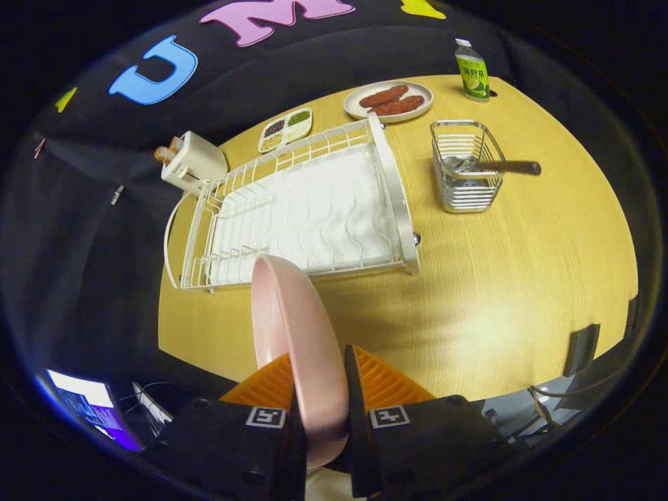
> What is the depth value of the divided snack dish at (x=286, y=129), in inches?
Close to 19.6in.
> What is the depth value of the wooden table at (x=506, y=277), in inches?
Close to 8.4in.
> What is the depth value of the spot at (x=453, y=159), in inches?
Close to 10.8in.
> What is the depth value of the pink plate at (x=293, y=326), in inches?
Close to 3.8in.
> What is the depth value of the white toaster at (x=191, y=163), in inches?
Close to 17.2in.
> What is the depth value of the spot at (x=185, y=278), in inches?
Close to 13.8in.
